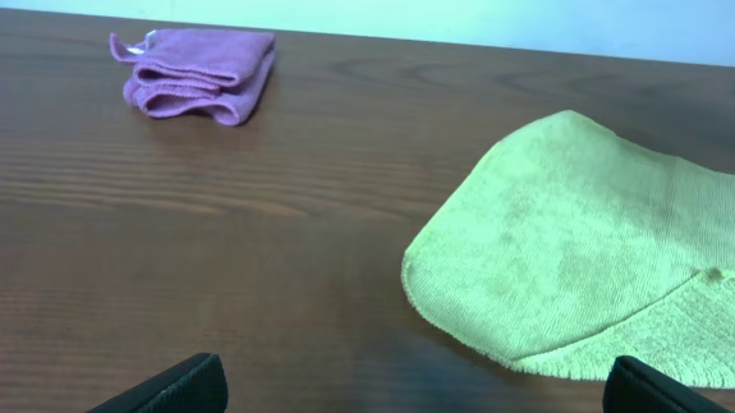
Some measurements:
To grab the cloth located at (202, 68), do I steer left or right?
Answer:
Going by the photo, left.
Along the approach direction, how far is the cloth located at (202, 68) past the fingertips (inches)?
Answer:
The cloth located at (202, 68) is 12.6 in ahead.
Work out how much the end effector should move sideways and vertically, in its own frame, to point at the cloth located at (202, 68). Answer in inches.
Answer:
Shift 7.3 in left and 1.6 in up.
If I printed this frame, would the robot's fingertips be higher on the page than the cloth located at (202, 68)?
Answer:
No.
